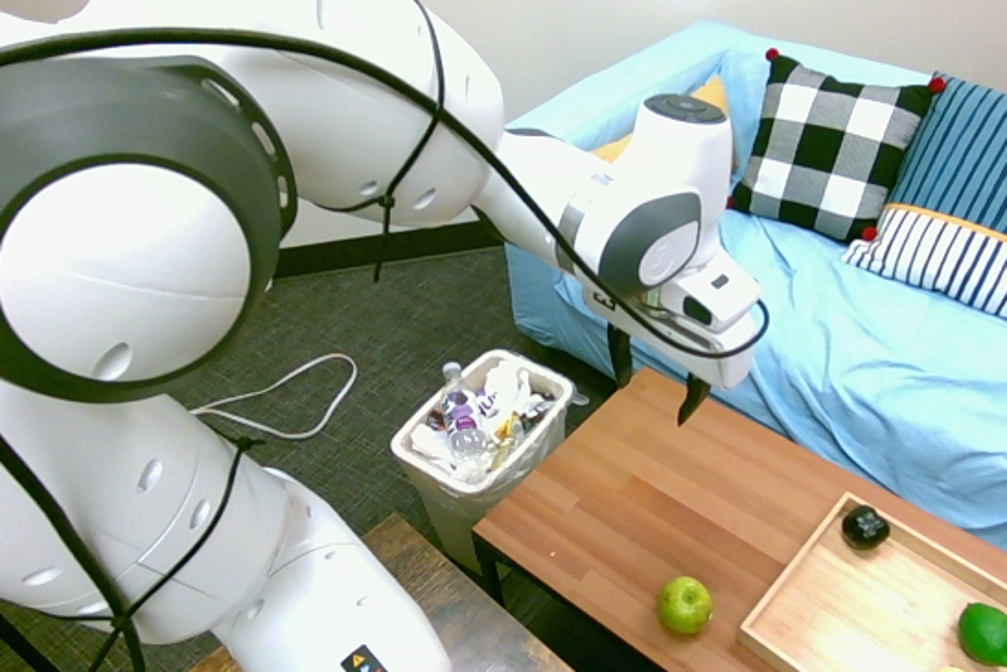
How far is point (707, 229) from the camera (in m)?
0.649
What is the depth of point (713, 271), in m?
0.680
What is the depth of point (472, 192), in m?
0.391
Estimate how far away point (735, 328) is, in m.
0.684
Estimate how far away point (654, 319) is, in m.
0.748
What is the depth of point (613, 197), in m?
0.562
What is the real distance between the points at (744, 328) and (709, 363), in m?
0.052
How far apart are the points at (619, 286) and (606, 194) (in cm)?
7.2
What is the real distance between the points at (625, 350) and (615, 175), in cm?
27.8
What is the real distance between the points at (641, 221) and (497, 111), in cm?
20.2
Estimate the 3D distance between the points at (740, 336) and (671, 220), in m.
0.167
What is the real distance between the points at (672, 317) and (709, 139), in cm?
19.3
